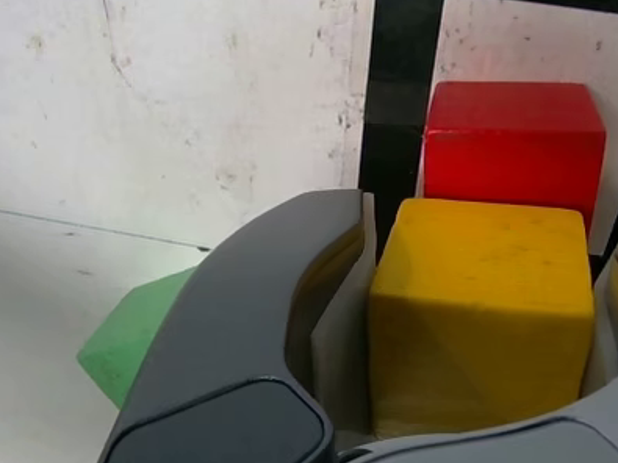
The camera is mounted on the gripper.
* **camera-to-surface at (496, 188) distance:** 14 cm.
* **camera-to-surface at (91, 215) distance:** 22 cm.
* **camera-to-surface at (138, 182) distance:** 21 cm.
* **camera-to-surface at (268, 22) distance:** 18 cm.
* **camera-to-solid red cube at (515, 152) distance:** 14 cm.
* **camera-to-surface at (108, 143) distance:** 21 cm.
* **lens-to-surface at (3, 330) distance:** 27 cm.
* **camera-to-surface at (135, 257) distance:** 23 cm.
